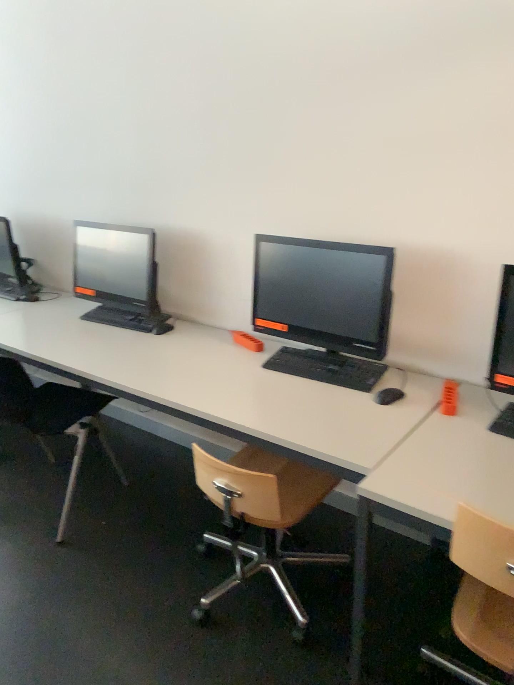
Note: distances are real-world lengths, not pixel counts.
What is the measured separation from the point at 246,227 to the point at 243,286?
0.86 feet

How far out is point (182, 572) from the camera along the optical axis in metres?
2.17

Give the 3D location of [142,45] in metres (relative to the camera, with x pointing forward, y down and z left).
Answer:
(2.54, -1.29, 0.51)

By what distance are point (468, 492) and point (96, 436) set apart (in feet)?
6.48

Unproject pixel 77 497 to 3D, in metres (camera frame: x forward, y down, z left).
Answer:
(2.62, 0.75, 0.82)

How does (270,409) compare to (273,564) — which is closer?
(270,409)

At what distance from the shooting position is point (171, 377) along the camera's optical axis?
6.98 ft

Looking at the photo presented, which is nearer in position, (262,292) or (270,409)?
(270,409)

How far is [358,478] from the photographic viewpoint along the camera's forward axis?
1521 millimetres

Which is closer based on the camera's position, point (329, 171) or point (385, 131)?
point (385, 131)

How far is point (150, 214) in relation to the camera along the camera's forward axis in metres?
2.79

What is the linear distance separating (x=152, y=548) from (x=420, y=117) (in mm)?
1893

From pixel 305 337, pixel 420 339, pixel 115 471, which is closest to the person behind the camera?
pixel 420 339

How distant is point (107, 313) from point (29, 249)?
0.98 meters

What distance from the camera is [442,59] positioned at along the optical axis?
5.92 ft

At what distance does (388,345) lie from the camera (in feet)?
7.23

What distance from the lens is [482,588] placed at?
5.04 feet

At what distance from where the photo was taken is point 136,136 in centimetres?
270

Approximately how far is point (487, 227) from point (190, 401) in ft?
3.71

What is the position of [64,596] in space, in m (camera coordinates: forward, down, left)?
(2.07, 0.95, 0.69)

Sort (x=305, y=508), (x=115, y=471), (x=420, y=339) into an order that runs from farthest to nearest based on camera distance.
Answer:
(x=115, y=471), (x=420, y=339), (x=305, y=508)

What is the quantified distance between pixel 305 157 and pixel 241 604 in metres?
1.66

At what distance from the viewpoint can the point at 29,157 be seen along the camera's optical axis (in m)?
3.25
